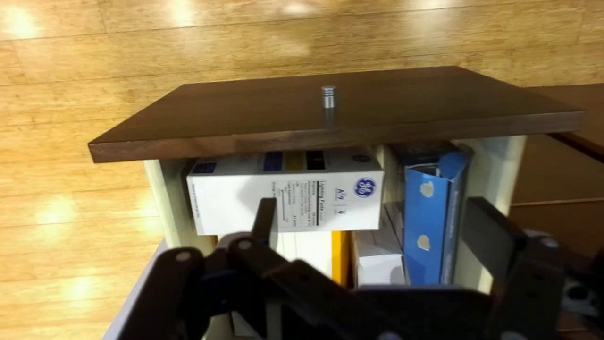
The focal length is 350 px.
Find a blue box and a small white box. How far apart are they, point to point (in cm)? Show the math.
Blue box: pixel (435, 162), depth ≈ 32.8 cm
Small white box: pixel (323, 183), depth ≈ 30.7 cm
Offset across the image ≈ 10.8 cm
Depth offset = 32.8 − 30.7 = 2.1 cm
Total distance = √(offset across the image² + depth offset²) = √(10.8² + 2.1²) = 11.0 cm
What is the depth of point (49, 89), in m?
1.163
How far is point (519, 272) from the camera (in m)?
0.094
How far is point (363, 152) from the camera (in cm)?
33.7
